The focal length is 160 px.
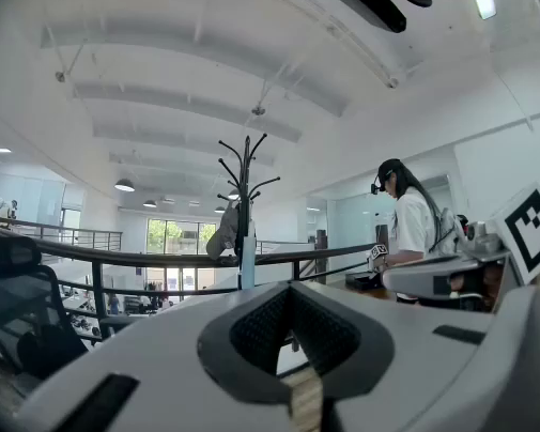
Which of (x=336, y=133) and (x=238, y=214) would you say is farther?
(x=336, y=133)

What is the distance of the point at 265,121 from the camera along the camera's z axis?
336.7cm

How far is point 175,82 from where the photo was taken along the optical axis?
2233 mm

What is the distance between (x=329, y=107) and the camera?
258.3 centimetres

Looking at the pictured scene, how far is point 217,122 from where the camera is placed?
131.25 inches

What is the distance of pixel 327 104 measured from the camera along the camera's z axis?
2545mm

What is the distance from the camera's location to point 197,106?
287.9 centimetres

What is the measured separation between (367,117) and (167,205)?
700.4 cm

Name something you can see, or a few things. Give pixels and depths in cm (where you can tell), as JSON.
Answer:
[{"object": "headset", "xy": [376, 188]}, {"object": "black coat stand", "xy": [246, 173], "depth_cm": 88.6}, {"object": "office chair", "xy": [11, 299]}, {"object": "grey garment", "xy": [226, 232], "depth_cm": 77.7}, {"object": "black railing", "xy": [150, 259], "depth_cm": 87.9}, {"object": "slim light-blue umbrella", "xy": [248, 265], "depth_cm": 76.3}]

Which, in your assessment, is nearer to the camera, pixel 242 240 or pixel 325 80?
pixel 242 240

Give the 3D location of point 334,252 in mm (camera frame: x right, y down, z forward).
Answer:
(621, 372, 1496)

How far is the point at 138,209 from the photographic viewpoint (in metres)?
5.450

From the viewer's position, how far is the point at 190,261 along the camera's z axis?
3.184 ft

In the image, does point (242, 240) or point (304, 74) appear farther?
point (304, 74)

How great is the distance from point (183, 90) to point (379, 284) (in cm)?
419.1

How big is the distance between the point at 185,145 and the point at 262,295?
4.892 m

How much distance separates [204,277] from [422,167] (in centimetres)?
780.6

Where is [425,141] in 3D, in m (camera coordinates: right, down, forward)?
(2.170, -1.017, 1.528)
